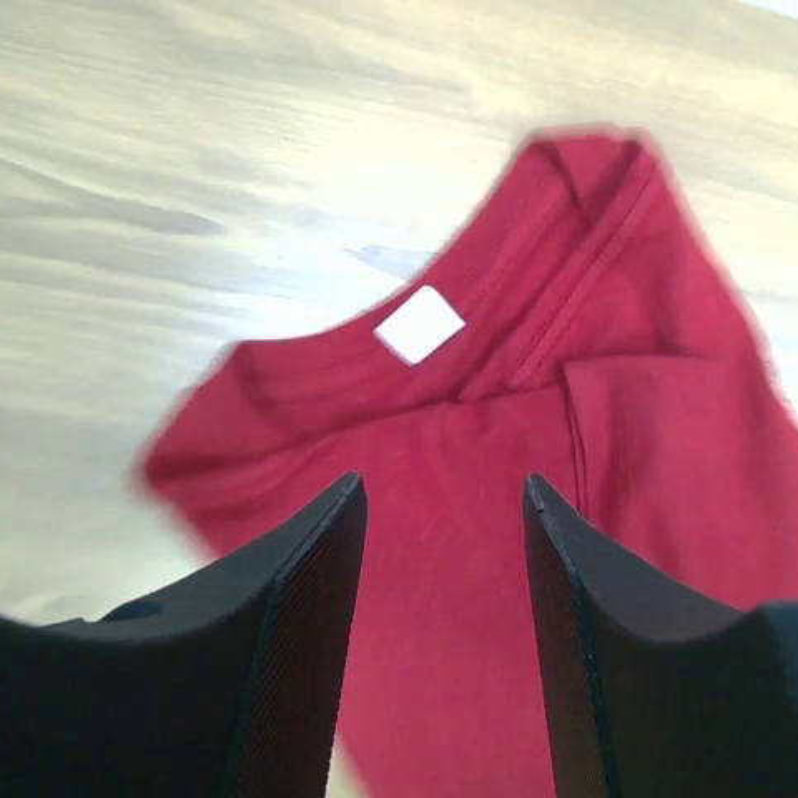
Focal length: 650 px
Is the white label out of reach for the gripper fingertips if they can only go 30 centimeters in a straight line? no
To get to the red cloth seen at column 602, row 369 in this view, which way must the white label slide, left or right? right
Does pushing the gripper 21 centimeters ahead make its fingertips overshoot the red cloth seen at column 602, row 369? yes
